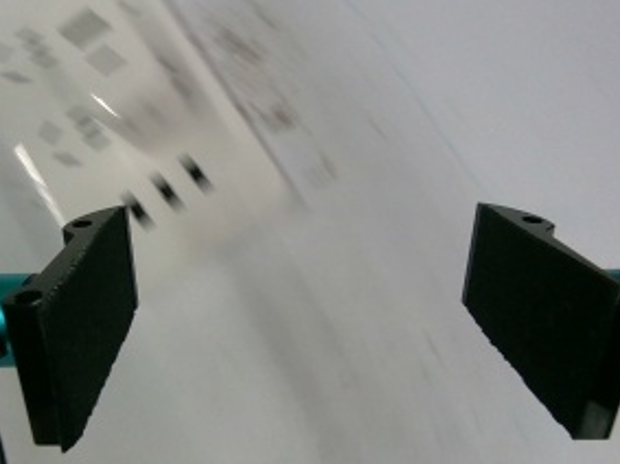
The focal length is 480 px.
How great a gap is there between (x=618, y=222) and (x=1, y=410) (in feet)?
0.973

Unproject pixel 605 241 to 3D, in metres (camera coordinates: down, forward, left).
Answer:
(0.005, 0.241, -0.138)

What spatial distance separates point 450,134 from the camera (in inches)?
9.34

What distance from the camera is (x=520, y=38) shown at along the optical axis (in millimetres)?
248

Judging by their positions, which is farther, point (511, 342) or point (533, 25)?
point (533, 25)

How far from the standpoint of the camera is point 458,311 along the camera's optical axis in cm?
22.8

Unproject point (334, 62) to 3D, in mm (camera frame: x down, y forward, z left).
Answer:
(-82, 234, -11)

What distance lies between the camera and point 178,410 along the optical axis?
0.204 metres

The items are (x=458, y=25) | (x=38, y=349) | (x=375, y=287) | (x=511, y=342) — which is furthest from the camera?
(x=458, y=25)

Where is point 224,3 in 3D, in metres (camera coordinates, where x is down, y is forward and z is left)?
(-0.112, 0.229, 0.042)

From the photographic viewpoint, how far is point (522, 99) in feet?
0.802

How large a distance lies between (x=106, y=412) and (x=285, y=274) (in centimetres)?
10.0

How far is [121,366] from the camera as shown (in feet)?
0.665

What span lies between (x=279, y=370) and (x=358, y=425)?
4.2 cm

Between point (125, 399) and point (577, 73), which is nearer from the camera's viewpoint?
point (125, 399)

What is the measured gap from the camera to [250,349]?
212 millimetres

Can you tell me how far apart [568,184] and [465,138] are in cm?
5.4

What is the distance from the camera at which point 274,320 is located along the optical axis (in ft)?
0.706

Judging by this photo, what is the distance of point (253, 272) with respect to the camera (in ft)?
0.709

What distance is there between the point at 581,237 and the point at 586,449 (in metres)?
0.096

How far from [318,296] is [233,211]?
5.9 centimetres

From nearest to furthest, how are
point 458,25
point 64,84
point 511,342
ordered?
point 511,342
point 64,84
point 458,25
